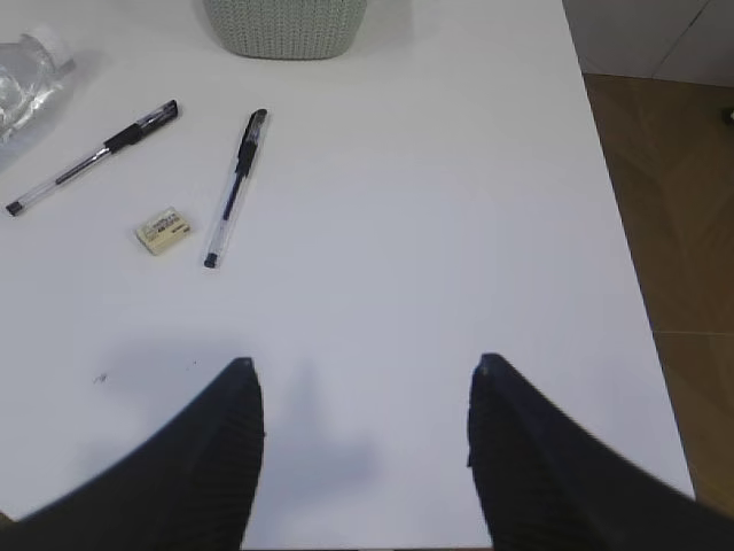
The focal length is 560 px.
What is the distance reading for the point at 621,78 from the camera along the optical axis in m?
1.65

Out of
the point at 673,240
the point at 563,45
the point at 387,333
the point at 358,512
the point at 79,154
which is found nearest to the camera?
the point at 358,512

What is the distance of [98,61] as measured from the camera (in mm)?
486

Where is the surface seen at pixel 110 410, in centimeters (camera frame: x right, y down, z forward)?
(-16.1, 9.7, 35.3)

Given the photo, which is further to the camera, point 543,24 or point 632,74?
point 632,74

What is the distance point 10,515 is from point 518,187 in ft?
1.38

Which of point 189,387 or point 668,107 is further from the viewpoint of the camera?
point 668,107

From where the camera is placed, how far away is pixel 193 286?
0.40 meters

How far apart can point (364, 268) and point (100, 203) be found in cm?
20.1

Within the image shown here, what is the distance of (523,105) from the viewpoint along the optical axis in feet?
1.74

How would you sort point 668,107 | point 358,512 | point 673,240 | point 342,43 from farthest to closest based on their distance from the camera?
point 668,107 > point 673,240 > point 342,43 > point 358,512

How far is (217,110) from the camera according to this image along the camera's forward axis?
0.48 m

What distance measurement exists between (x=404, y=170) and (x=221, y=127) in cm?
15.6

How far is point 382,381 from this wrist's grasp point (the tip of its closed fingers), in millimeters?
271

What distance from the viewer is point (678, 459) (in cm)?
38.5

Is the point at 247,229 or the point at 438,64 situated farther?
the point at 438,64

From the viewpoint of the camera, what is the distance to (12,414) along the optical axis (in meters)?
0.34

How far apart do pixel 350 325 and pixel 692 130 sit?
5.102 ft

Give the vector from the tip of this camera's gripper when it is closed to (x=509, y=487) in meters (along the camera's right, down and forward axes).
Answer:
(0.024, 0.013, -0.027)

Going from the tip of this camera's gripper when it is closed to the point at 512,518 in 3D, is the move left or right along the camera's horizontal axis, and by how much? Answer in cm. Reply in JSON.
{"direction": "right", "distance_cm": 2.5}

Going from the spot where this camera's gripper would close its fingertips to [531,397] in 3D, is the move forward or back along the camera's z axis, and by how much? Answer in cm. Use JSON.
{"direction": "back", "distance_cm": 2.4}

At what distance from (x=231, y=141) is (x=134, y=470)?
416 millimetres

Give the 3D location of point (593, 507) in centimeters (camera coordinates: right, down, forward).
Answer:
(2.6, 3.0, 6.7)

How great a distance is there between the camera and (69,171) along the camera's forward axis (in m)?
0.42

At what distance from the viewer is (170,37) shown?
0.51 meters

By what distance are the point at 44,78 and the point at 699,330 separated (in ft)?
4.42

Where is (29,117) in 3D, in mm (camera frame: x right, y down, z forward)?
(-269, -108, 449)
